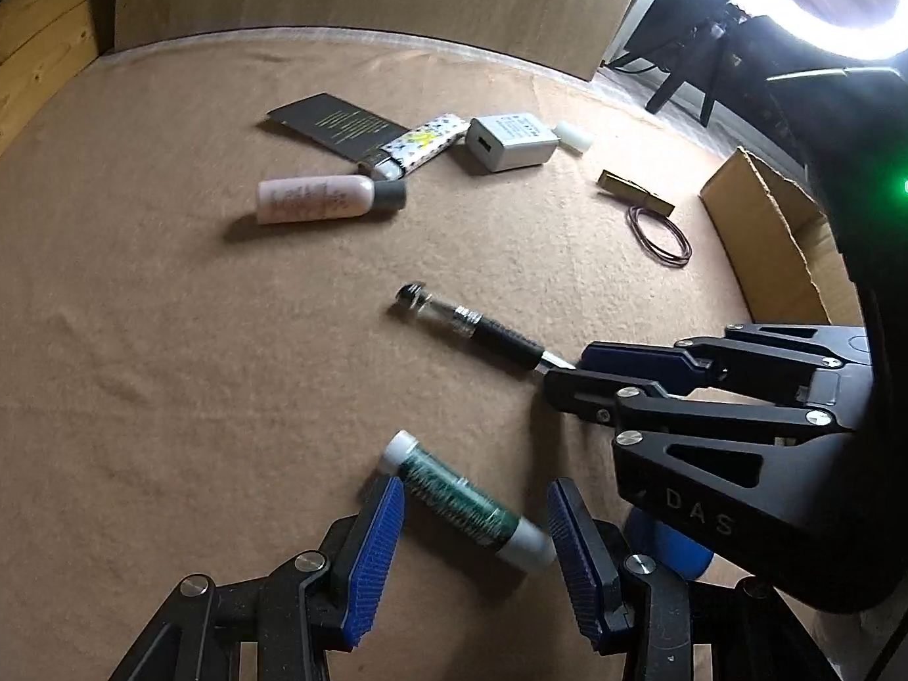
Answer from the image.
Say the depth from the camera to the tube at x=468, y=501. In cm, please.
about 12.8 centimetres

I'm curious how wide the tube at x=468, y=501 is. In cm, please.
about 1.6 centimetres

